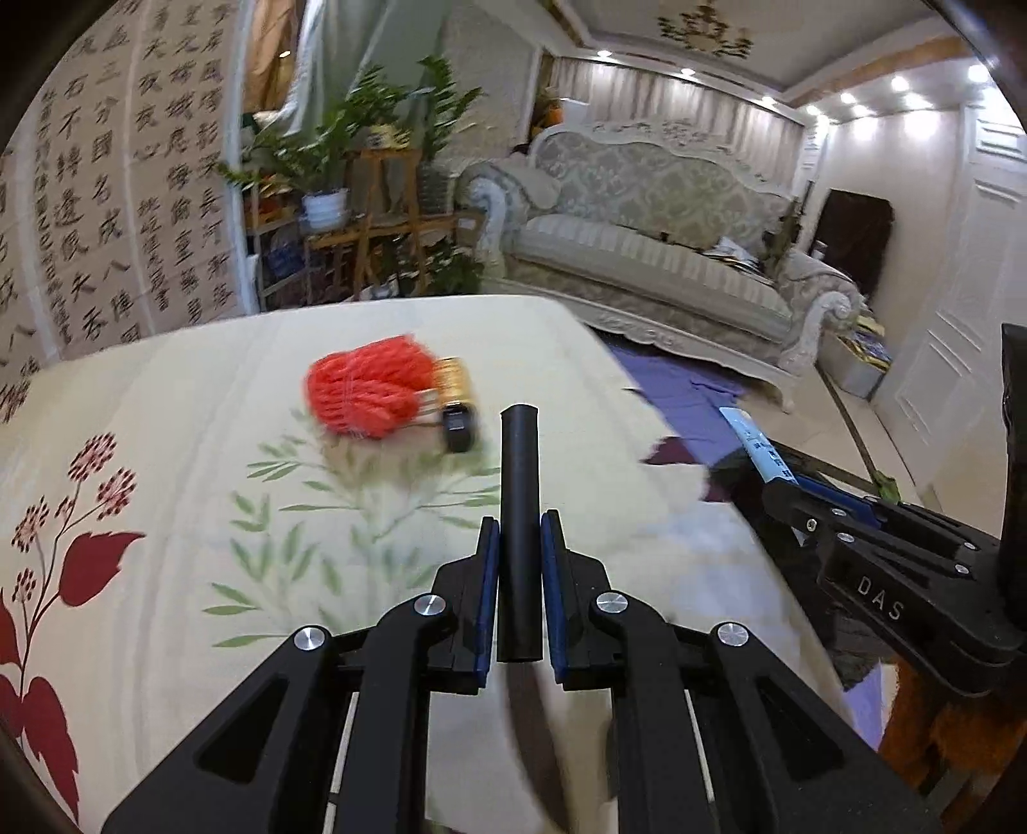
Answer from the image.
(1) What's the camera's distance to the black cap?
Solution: 23.0 centimetres.
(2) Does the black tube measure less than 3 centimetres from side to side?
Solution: Yes.
